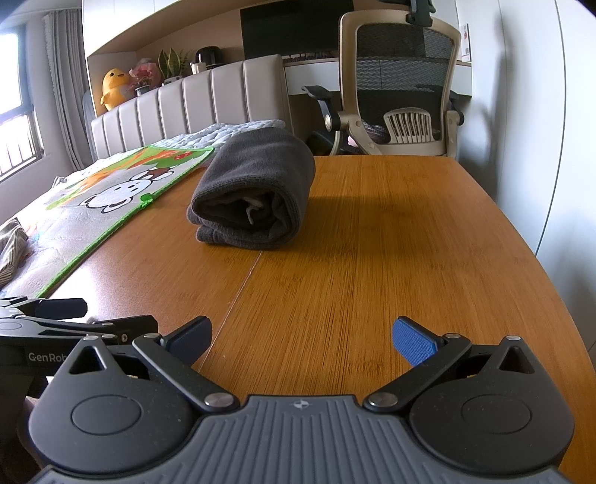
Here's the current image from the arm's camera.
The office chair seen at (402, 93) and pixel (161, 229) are 33.3 inches apart.
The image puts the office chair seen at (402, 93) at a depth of 30.3 inches.
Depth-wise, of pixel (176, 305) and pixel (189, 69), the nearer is pixel (176, 305).
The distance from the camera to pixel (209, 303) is 8.0 inches.
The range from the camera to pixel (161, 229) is 13.0 inches.
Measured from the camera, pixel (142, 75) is 52.0 inches away.
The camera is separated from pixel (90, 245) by 12.4 inches.
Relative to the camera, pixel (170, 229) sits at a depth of 12.7 inches.
